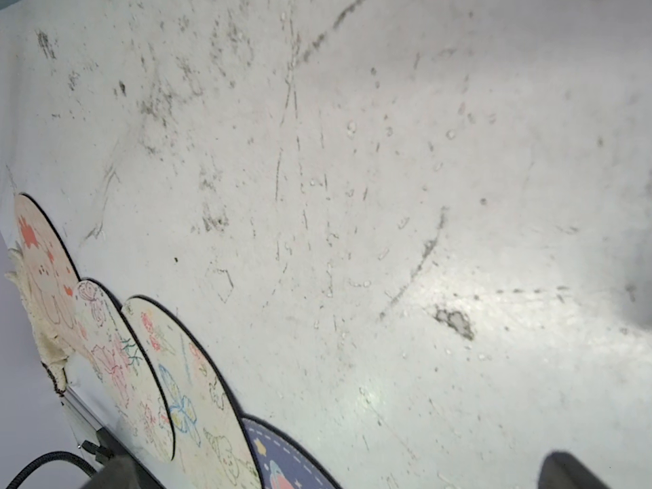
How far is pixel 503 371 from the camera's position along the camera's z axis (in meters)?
0.140

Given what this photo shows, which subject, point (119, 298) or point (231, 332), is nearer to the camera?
point (231, 332)

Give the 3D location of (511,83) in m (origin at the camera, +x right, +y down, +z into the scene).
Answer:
(0.045, -0.036, 0.108)

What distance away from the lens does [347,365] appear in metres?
0.193

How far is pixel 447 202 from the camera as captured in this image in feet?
0.434

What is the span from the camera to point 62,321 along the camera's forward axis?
1.742 ft

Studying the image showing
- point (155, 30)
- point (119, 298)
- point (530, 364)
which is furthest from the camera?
point (119, 298)

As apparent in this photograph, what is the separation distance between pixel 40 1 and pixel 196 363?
0.231 meters

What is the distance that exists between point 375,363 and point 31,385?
0.757m

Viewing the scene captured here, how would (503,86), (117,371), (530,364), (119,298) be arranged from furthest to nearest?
1. (117,371)
2. (119,298)
3. (530,364)
4. (503,86)

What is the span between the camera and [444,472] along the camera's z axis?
0.175 metres

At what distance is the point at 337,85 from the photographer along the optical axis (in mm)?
145

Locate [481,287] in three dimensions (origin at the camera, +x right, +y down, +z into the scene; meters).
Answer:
(0.046, 0.012, 0.135)

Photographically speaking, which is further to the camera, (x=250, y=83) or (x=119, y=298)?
(x=119, y=298)

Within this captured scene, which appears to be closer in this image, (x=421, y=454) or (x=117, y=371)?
(x=421, y=454)

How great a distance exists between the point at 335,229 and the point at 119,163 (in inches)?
6.90

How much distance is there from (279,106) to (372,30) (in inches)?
1.94

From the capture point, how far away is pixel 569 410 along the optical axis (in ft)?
0.426

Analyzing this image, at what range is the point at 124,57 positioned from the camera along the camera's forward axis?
231mm

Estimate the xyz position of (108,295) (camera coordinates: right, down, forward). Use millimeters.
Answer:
(-180, 39, 383)

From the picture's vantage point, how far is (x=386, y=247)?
0.155m

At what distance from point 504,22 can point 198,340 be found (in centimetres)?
24.7

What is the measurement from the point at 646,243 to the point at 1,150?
1.822 ft
